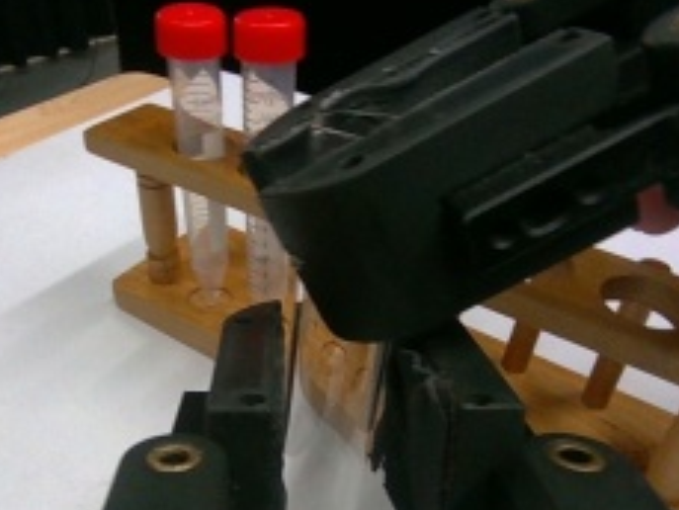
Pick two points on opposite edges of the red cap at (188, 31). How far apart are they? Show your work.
Physical size ≈ 2.1 cm
Edge pixels: (155, 31), (223, 31)
Size in the image = 223 - 155 = 68 px
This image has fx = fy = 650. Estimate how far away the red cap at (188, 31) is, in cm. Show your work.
Depth = focal length × physical size / size in the image = 650 × 2.1 / 68 = 20.1 cm
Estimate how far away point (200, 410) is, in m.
0.088
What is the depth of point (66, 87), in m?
2.113
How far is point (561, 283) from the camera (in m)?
0.172
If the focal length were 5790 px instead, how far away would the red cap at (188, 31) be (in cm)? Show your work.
Depth = focal length × physical size / size in the image = 5790 × 2.1 / 68 = 178.8 cm
